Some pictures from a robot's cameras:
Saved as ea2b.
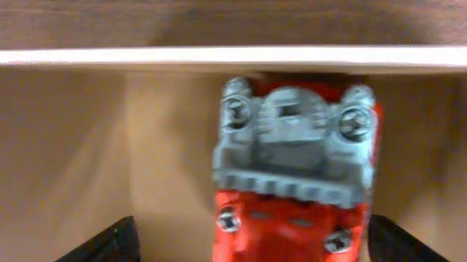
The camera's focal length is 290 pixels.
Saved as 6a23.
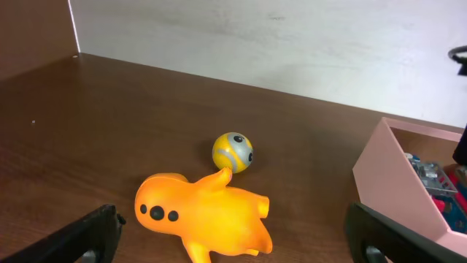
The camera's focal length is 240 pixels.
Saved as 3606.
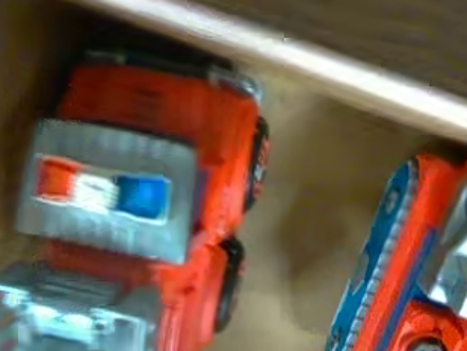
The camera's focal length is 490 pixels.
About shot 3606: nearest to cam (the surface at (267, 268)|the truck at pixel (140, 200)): The truck at pixel (140, 200).
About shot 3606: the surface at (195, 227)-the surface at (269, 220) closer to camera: The surface at (195, 227).
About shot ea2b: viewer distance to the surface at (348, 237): 101 mm.
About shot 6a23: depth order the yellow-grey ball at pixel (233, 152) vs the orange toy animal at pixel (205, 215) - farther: The yellow-grey ball.
